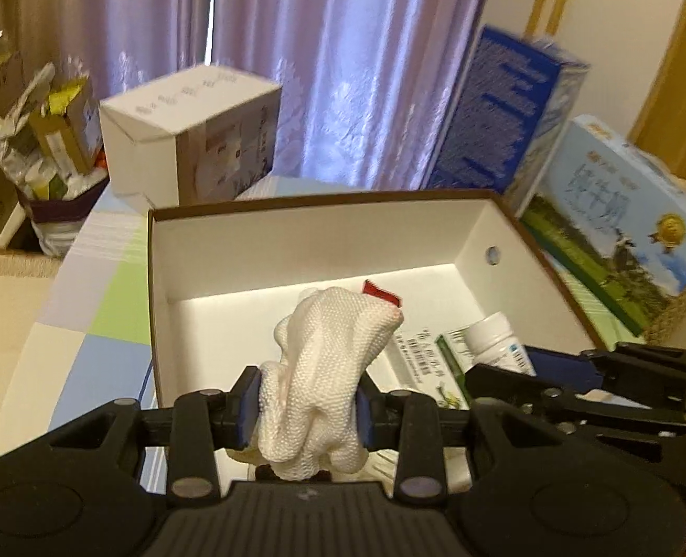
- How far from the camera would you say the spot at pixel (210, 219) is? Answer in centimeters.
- 29.5 cm.
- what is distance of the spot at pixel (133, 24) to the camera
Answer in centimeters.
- 96.9 cm.
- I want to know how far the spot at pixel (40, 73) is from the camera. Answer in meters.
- 0.642 m.
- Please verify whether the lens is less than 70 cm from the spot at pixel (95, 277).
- Yes.
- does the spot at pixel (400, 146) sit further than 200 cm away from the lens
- No.
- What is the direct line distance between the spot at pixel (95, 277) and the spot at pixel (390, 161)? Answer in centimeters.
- 126.8 cm.
